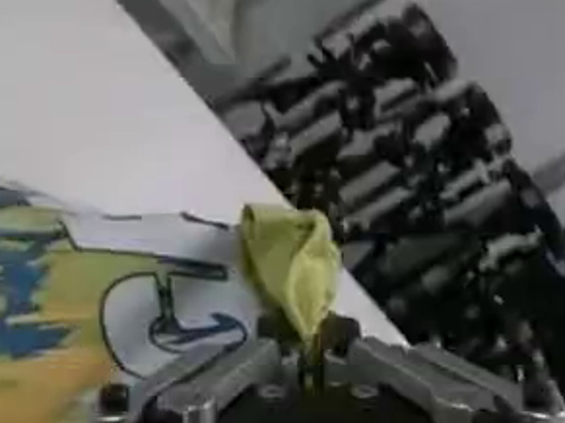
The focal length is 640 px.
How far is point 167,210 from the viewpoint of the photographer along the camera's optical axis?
1.503ft

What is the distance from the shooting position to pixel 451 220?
166.0cm

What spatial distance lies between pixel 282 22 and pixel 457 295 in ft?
2.74

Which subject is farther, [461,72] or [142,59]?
[461,72]

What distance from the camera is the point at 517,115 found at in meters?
1.90

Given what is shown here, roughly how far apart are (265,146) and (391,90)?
280 millimetres

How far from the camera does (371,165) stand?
138.2cm

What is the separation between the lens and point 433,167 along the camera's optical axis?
1.45 m

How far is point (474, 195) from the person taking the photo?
1717 millimetres

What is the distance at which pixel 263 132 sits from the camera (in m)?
1.35

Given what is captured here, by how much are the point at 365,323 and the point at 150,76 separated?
14.34 inches

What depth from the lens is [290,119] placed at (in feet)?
4.40

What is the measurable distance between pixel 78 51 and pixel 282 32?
2.115ft

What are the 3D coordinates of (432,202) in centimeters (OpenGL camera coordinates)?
(38.8, 2.5, -167.9)

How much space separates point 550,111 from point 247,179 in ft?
5.04

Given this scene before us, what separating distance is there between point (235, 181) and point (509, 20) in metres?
1.38

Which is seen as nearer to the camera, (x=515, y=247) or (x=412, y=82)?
(x=412, y=82)

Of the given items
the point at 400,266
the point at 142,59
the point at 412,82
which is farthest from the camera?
the point at 400,266

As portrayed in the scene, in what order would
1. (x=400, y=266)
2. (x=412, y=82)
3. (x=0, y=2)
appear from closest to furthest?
(x=0, y=2) → (x=412, y=82) → (x=400, y=266)

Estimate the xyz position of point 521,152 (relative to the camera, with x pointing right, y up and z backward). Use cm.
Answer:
(73.5, 18.4, -198.1)

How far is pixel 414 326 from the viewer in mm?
1585

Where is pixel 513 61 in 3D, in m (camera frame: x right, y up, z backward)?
(0.649, 0.424, -1.789)
